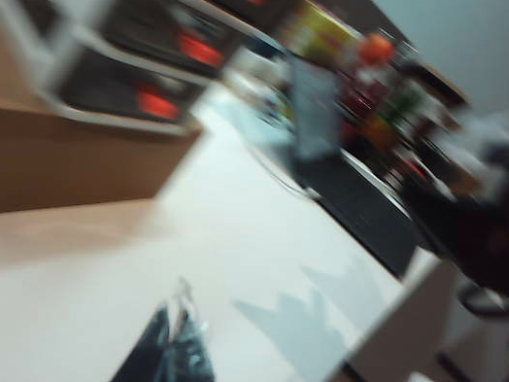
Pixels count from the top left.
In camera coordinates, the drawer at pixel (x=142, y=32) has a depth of eleven inches.
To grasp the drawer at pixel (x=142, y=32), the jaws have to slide left.
